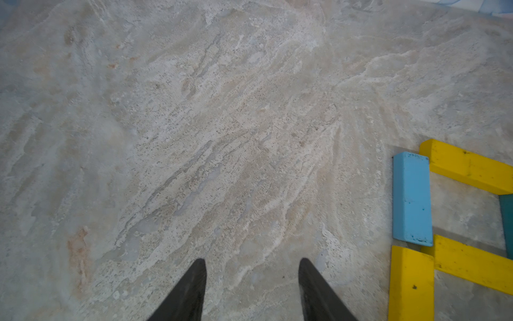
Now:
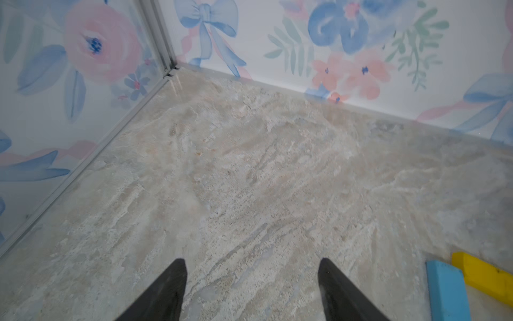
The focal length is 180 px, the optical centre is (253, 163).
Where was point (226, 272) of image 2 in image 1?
[166, 201]
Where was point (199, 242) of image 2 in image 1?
[129, 174]
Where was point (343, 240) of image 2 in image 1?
[302, 146]
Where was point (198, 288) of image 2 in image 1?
[133, 223]
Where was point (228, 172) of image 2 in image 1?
[157, 85]
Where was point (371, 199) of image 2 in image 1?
[336, 96]
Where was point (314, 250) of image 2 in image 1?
[269, 161]
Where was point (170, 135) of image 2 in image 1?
[66, 44]
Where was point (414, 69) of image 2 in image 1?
out of view
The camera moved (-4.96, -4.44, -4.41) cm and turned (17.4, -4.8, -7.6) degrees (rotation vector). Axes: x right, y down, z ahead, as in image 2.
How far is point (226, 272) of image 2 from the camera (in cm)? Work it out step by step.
In image 1: (166, 201)
Lens distortion: small, but non-square pixels can throw off triangulation
Depth by eye ≈ 21.9 cm
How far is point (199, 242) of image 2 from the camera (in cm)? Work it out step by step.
In image 1: (129, 174)
Lens distortion: small
Without the rotation = (129, 174) rotated by (-17.4, 4.8, 7.6) degrees = (141, 213)
Parallax in x = 141 - 199 = -58 px
Pixels from centre = 141 - 253 = -112 px
Depth = (focal length * move right - pixels from centre * move ahead) / parallax = (180 * (-4.96) - (-112) * (-4.41)) / (-58) = (-892.8 - 493.92) / (-58) = -1386.72 / (-58) = 23.9 cm
